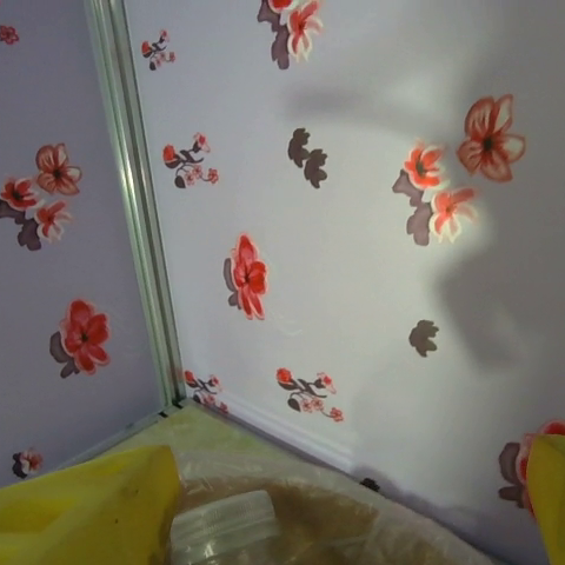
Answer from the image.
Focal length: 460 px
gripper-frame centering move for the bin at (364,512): 0.7cm right, 8.9cm down
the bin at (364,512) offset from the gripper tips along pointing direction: 5.9cm
